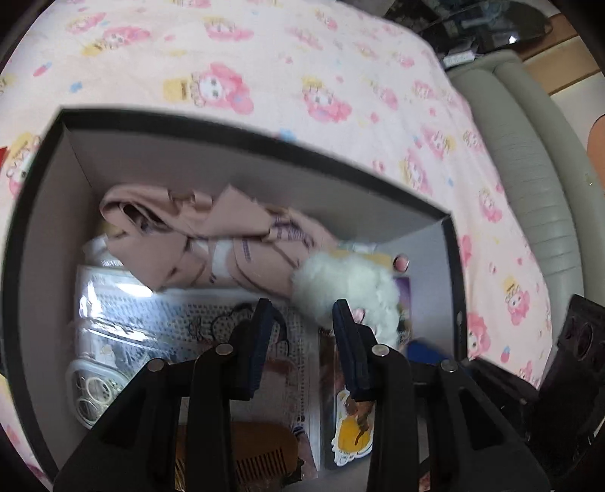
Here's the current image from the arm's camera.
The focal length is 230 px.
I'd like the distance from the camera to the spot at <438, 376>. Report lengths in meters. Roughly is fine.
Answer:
Estimated at 0.06 meters.
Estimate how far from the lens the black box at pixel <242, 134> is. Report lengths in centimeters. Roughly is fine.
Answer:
Close to 10 centimeters.
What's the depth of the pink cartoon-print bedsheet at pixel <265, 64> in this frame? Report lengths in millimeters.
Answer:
The depth is 245 millimeters.
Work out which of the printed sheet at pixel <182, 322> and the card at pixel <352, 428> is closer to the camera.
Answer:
The printed sheet.
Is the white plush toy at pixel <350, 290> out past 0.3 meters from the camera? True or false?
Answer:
False
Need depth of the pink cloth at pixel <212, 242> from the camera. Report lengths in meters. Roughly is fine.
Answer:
Roughly 0.14 meters from the viewpoint.
